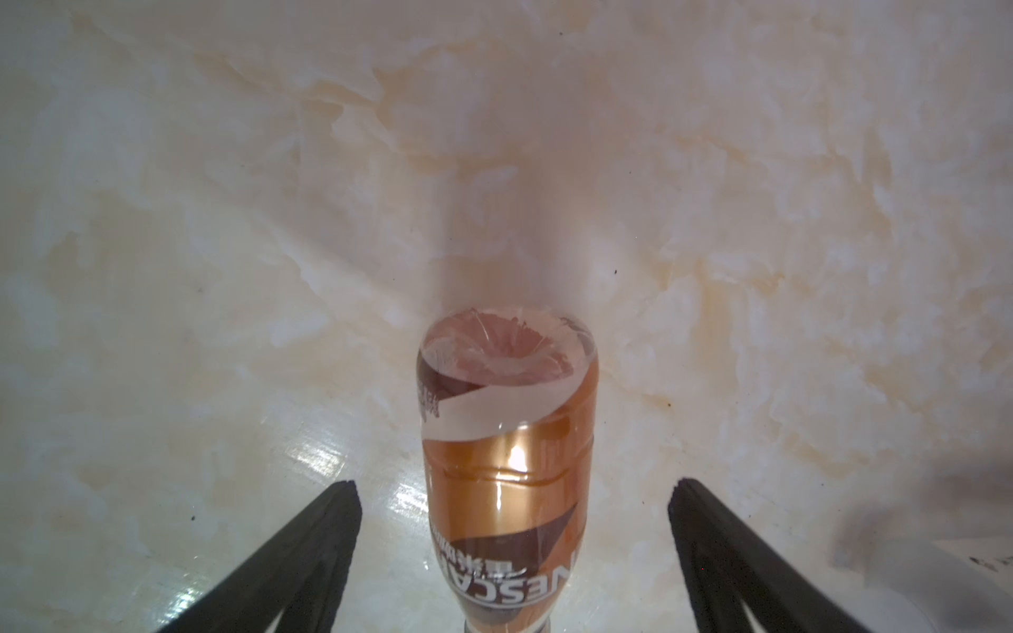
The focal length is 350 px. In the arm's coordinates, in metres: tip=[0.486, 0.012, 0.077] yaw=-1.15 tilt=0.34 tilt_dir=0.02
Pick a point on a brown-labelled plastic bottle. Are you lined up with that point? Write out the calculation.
Brown-labelled plastic bottle: at (507, 466)
Spot straight below the gripper: (507, 497)
Gap right in the image ≈ 0.000 m
Gap up in the image ≈ 0.009 m
Image right, in the arm's axes = (cos(yaw), sin(yaw)) = (cos(-1.15), sin(-1.15)) = (0.408, -0.913)
Image up, in the arm's axes = (-sin(yaw), cos(yaw)) = (0.913, 0.408)
Move = gap right × image right + gap up × image up = 0.000 × (0.408, -0.913) + 0.009 × (0.913, 0.408) = (0.008, 0.004) m
Target = tip + move = (0.486, 0.012) + (0.008, 0.004) = (0.494, 0.016) m
Distance to move = √(0.008² + 0.004²) = 0.009 m
Lined up (within 0.02 m)? 0.009 < 0.02, so yes
